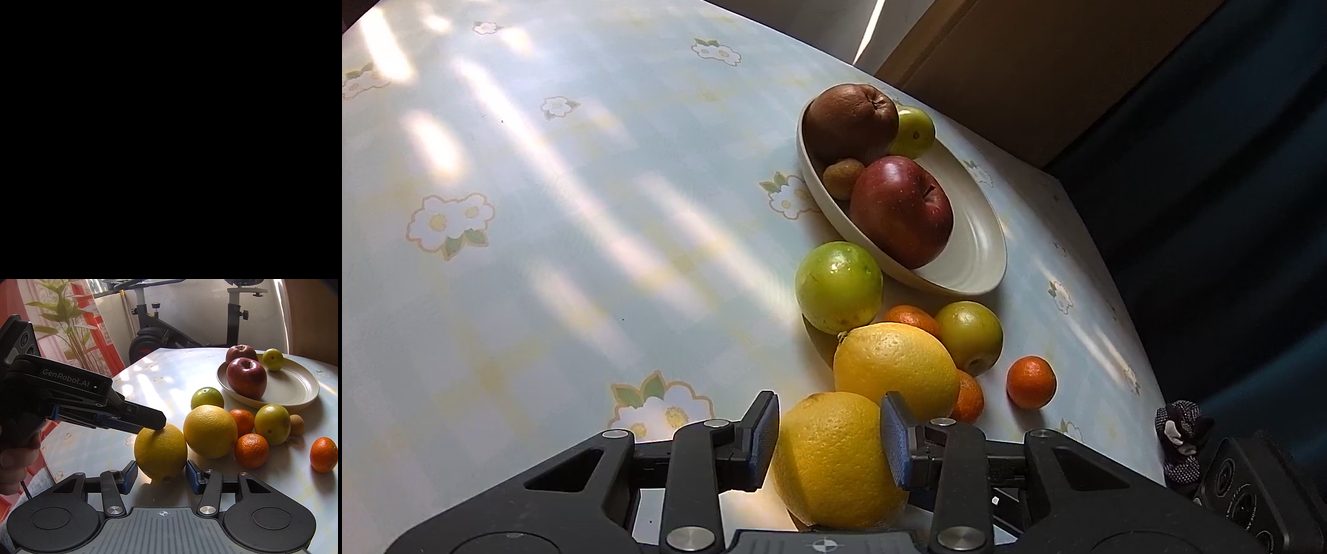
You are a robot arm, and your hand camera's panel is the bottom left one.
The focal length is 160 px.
**Question:** Has pixel <158, 322> got more than 14 in of space between it and the camera? Yes or no?
**Answer:** yes

**Question:** Has pixel <121, 331> got more than 60 in of space between it and the camera? Yes or no?
**Answer:** no

**Question:** Has pixel <45, 387> got more than 1 in of space between it and the camera? Yes or no?
**Answer:** yes

**Question:** Has the bigger yellow citrus at pixel <210, 431> got more than 13 in of space between it and the camera? Yes or no?
**Answer:** no

**Question:** Has the exercise bike at pixel <169, 330> got more than 76 in of space between it and the camera? Yes or no?
**Answer:** no

**Question:** Has pixel <68, 399> got more than 6 in of space between it and the camera? Yes or no?
**Answer:** no

**Question:** Please compute the straight-line distance between the exercise bike at pixel <169, 330> and the bigger yellow citrus at pixel <210, 431>. Tell me briefly.
**Answer:** Close to 36.0 in.

